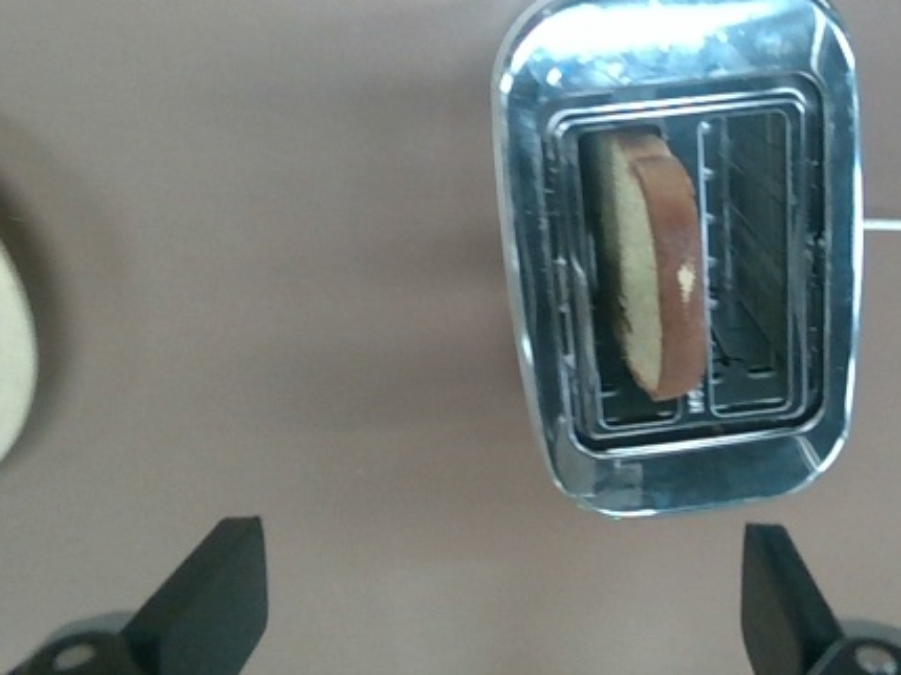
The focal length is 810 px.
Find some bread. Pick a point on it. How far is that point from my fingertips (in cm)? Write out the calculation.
Where the fingertips would meet: pixel (513, 541), depth ≈ 16.4 cm
Bread: pixel (656, 290), depth ≈ 30.3 cm
Ahead = object depth − fingertip depth = 30.3 − 16.4 = 13.9 cm
Right of the fingertips ≈ 4.4 cm
Down from the fingertips ≈ -4.3 cm
Straight-line distance = √(ahead² + right² + down²) = √(13.9² + 4.4² + (-4.3)²) = 15.2 cm
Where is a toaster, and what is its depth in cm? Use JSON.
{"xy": [677, 15], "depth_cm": 31.9}
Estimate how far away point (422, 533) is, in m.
0.600
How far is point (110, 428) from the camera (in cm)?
56.2
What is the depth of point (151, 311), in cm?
53.7
